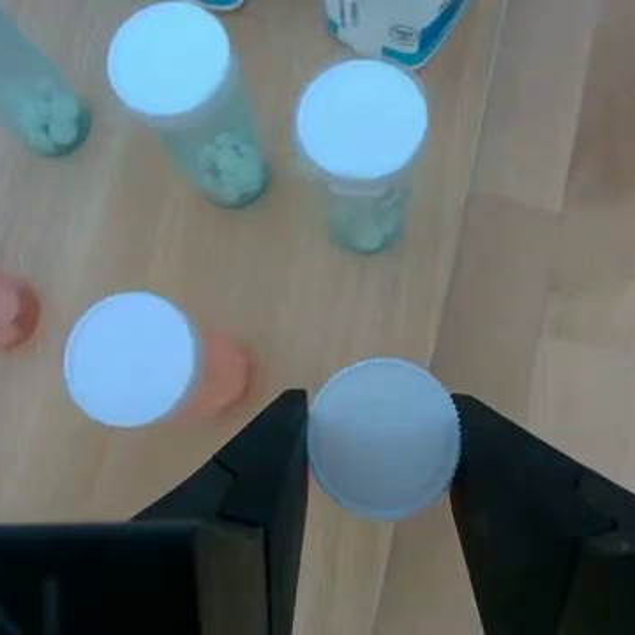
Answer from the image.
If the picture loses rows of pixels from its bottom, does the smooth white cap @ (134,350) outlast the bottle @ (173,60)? no
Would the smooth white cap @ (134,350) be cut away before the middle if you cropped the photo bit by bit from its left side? yes
